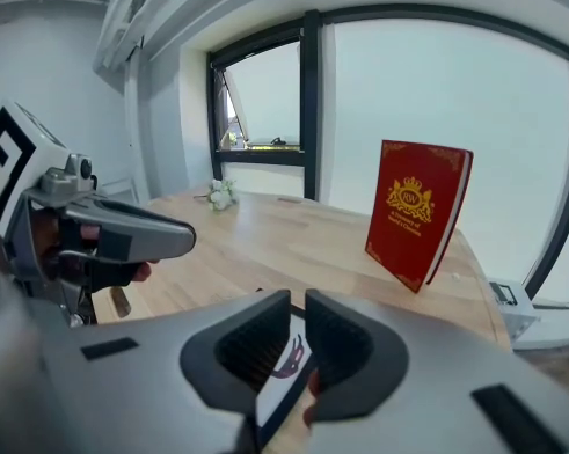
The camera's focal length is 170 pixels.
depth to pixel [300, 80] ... 76.8 cm
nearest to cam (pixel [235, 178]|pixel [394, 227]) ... pixel [394, 227]
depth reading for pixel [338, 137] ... 90.0 cm
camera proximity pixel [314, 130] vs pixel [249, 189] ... pixel [314, 130]
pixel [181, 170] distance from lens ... 126.2 cm
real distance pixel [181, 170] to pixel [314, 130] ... 109.2 cm
